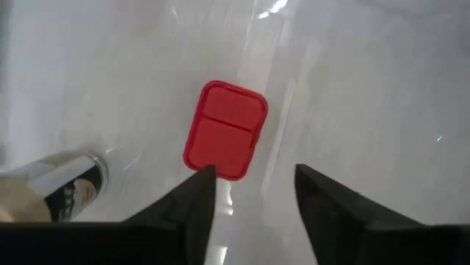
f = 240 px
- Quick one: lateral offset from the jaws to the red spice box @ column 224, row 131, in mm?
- left: 19 mm
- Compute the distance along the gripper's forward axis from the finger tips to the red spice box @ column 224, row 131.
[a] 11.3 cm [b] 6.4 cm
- b
